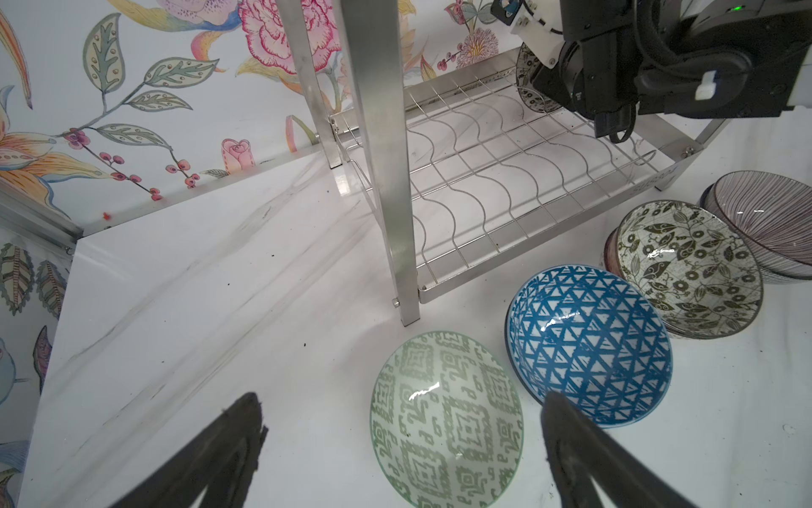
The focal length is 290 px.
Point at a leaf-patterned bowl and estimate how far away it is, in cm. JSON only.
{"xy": [446, 424], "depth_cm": 26.3}
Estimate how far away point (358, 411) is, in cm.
28.1
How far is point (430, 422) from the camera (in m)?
0.265
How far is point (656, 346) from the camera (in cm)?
22.4
